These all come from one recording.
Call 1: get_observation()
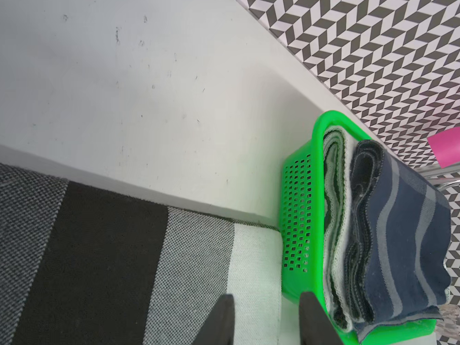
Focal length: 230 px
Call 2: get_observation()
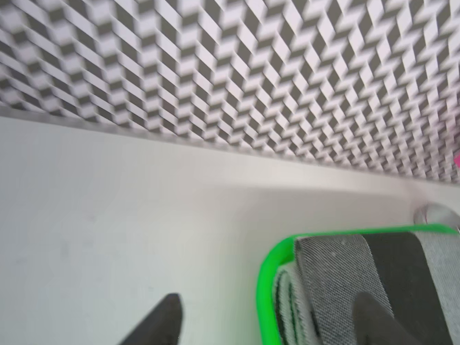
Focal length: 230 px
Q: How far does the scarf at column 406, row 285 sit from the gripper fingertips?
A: about 24.9 cm
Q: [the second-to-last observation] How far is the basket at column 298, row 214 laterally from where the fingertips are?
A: right: 6.7 cm
